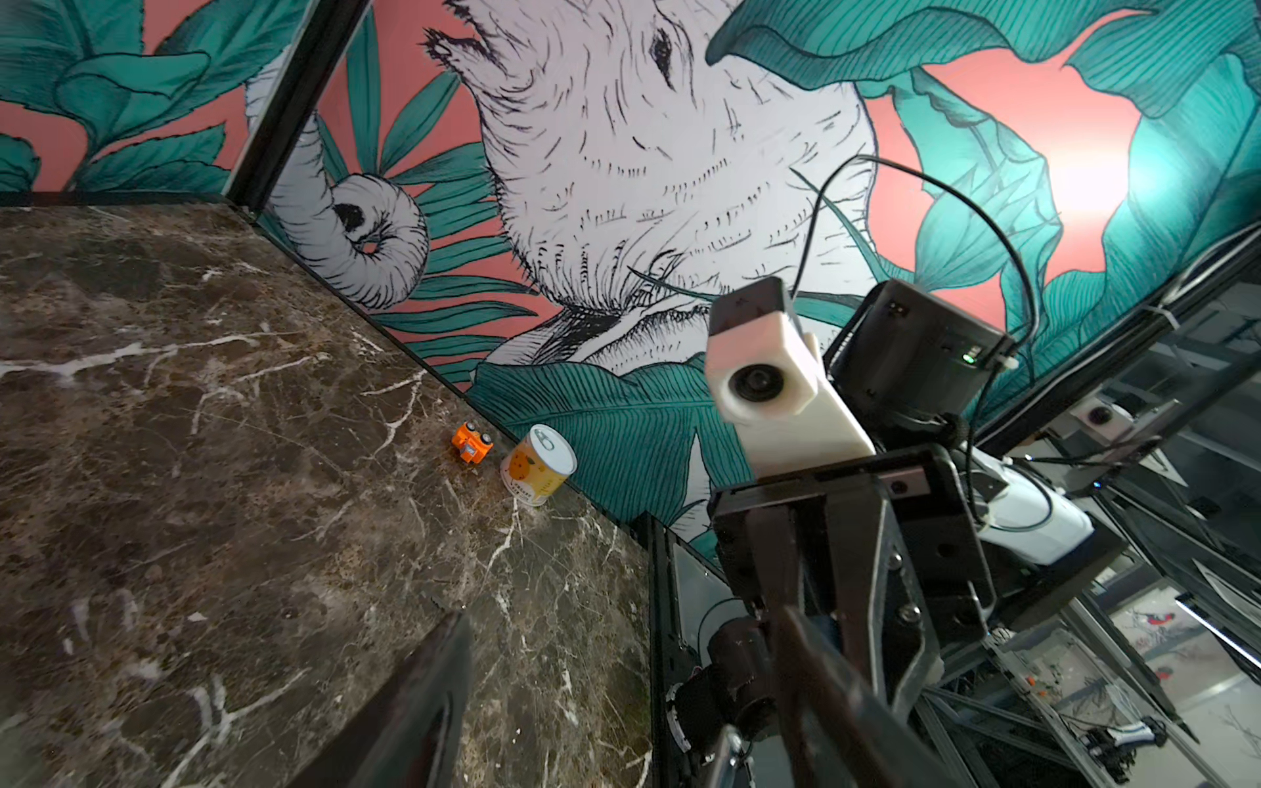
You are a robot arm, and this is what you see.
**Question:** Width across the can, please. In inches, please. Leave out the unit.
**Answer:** 3.6

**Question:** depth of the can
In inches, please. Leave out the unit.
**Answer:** 20.9

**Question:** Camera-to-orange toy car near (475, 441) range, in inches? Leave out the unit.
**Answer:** 20.7

